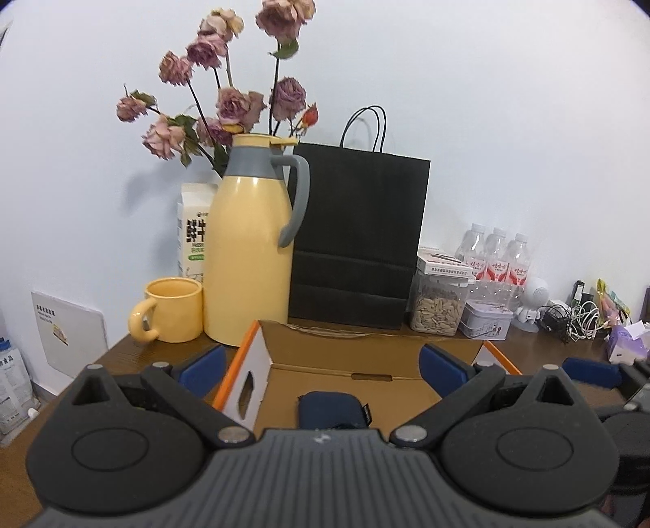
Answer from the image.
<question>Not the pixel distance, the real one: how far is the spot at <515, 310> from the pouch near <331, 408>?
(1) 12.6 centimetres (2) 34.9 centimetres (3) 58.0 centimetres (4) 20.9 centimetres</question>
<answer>(3)</answer>
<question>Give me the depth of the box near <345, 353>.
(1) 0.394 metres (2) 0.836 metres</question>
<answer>(1)</answer>
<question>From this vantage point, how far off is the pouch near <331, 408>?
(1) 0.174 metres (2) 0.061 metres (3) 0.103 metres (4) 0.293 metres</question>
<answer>(4)</answer>
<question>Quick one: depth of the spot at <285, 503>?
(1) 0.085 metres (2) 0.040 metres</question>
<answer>(2)</answer>
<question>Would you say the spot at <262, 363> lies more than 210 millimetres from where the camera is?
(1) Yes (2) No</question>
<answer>(1)</answer>
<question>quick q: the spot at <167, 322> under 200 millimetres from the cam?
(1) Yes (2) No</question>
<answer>(2)</answer>
